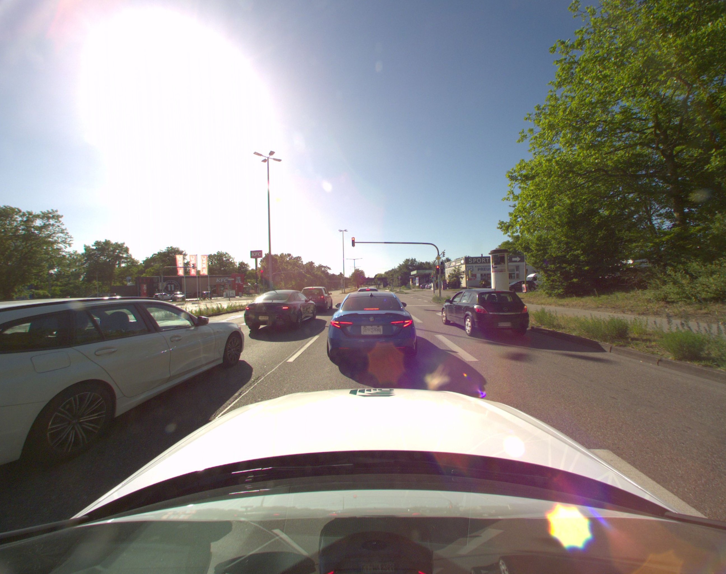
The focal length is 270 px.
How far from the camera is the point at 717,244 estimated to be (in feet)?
30.1

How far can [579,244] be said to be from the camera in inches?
539

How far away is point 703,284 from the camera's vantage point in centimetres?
900

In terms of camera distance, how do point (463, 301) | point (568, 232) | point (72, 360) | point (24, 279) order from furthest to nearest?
1. point (24, 279)
2. point (568, 232)
3. point (463, 301)
4. point (72, 360)

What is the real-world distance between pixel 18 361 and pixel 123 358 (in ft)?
2.74

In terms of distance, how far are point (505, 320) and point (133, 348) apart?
7892 millimetres

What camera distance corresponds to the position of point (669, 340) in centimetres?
503

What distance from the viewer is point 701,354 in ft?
15.8

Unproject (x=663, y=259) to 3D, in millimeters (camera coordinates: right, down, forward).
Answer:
(11337, -996, 10441)

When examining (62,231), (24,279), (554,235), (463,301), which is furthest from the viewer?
(62,231)

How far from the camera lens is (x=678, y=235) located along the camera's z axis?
32.5 feet

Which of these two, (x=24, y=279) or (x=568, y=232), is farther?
(x=24, y=279)

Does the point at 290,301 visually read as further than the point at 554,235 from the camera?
No

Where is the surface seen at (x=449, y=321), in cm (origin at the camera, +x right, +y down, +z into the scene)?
(318, 139, 1064)

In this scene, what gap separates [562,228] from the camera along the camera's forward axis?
14656 mm

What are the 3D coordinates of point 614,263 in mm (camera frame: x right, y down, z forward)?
(11742, -1021, 12914)

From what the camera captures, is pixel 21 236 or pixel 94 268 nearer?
pixel 21 236

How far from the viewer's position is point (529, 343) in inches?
283

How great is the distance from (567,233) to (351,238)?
53.1 feet

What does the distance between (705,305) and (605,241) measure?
552 centimetres

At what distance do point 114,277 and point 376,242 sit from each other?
8763cm

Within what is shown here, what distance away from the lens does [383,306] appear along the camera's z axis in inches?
220

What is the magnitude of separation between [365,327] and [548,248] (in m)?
15.4
